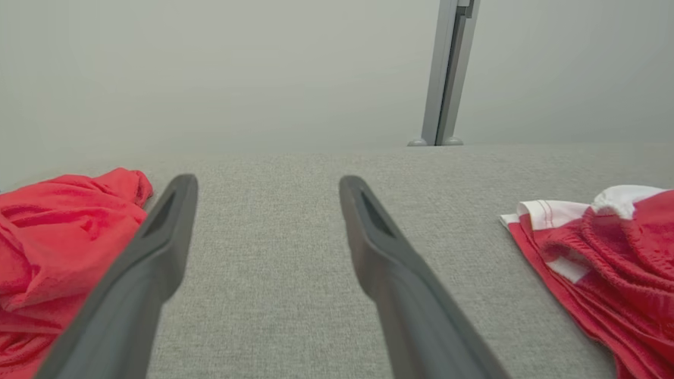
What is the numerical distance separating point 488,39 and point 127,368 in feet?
2.434

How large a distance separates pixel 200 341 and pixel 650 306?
24.4 cm

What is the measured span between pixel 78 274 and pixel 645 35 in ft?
2.956

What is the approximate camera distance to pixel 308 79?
0.674 m

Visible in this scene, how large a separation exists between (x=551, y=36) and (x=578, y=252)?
0.559 m

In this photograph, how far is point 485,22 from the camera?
0.657 meters

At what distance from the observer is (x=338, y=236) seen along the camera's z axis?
0.299 meters

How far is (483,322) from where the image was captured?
0.786 ft

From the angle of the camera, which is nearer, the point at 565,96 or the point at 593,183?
the point at 593,183

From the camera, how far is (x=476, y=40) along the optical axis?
0.672 metres

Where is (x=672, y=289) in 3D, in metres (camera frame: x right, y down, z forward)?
(0.172, 0.051, 0.215)

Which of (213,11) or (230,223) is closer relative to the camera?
(230,223)

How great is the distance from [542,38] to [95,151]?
881 millimetres

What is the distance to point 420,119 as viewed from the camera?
2.426 feet

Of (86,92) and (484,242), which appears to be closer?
(484,242)

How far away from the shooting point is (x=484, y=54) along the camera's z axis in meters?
0.688

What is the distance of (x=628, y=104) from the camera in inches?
29.96

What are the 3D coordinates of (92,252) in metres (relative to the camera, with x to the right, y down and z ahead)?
(-0.144, 0.039, 0.204)

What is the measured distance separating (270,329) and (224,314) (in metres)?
0.032

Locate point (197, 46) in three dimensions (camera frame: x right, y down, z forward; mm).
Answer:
(-249, -256, 622)

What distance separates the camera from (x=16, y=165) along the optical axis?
0.722 metres

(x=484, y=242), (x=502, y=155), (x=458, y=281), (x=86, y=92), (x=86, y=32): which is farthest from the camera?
(x=86, y=92)

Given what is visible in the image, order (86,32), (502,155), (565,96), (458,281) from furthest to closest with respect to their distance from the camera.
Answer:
(565,96) → (86,32) → (502,155) → (458,281)
